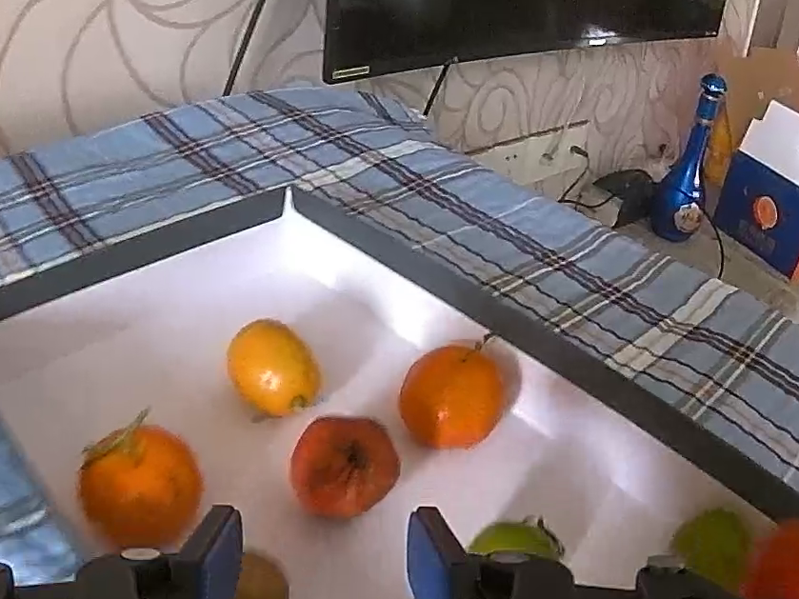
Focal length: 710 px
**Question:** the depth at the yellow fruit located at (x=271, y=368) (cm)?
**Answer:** Approx. 24.9 cm

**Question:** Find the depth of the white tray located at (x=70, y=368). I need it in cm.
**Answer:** Approx. 27.4 cm

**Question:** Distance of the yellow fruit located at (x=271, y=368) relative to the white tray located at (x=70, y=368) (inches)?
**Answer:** Approx. 3.4 in

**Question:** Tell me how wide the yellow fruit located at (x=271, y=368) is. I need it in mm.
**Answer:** Approx. 29 mm

